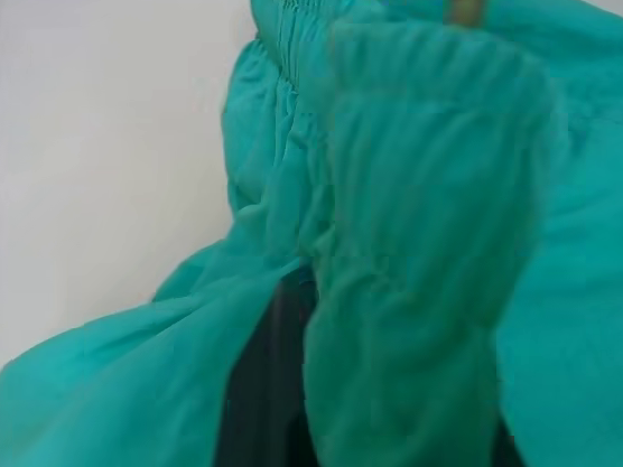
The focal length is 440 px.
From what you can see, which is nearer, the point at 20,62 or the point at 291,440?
the point at 291,440

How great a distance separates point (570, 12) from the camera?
16.6 centimetres

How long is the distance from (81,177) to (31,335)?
9.1 cm

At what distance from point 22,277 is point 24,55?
191 millimetres

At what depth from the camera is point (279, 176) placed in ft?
0.380

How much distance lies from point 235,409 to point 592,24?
183mm

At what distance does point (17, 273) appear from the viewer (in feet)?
0.751

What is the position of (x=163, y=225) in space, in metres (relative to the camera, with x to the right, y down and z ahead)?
(-0.075, -0.004, 0.220)

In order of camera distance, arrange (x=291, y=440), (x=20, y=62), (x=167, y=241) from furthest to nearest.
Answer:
(x=20, y=62), (x=167, y=241), (x=291, y=440)

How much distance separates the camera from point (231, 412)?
0.061 meters

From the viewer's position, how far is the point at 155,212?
8.86 inches

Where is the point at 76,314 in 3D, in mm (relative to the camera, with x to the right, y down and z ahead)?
(-114, 39, 209)

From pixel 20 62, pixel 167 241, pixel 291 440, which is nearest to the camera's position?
pixel 291 440

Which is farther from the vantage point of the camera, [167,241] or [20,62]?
[20,62]

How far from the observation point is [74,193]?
244 millimetres

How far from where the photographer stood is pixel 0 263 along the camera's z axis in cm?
23.5

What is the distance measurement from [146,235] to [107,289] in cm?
3.2

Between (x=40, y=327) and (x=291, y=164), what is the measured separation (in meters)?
0.172

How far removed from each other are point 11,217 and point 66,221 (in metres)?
0.041

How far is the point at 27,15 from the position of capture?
343 mm

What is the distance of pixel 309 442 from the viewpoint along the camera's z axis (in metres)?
0.061

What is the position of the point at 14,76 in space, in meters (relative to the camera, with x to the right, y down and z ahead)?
(-0.215, -0.114, 0.310)

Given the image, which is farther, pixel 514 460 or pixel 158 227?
pixel 158 227
